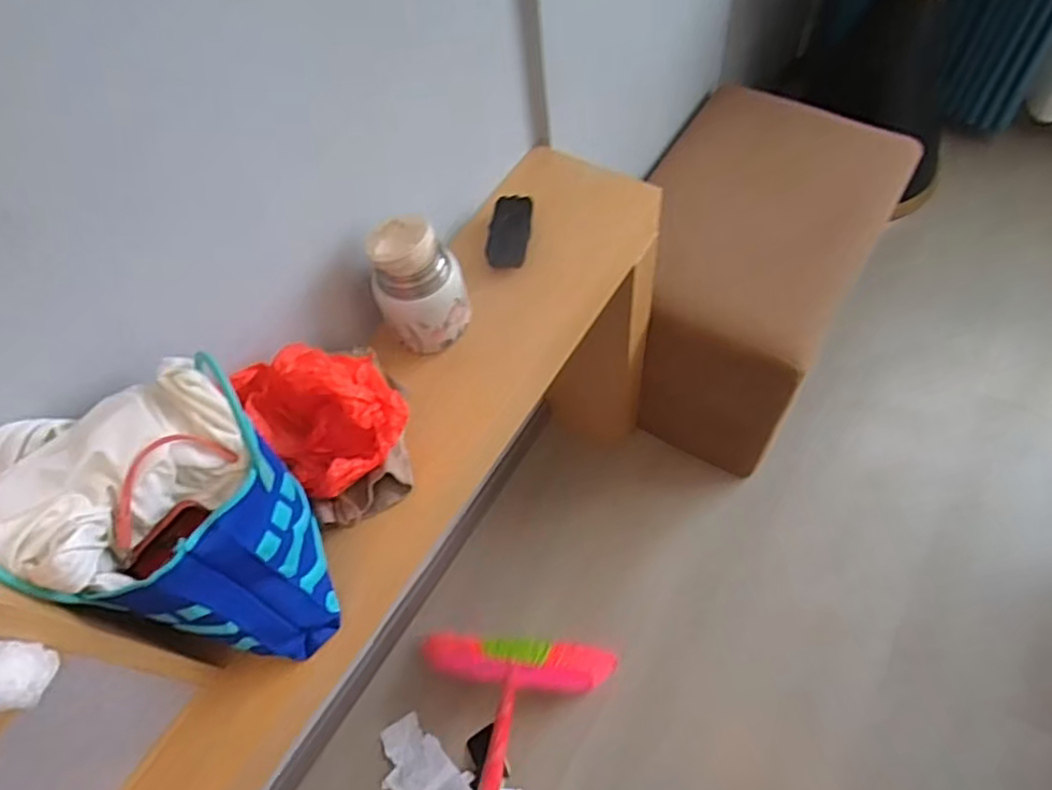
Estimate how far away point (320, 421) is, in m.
0.614
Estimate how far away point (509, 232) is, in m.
0.846
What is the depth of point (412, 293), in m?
0.685
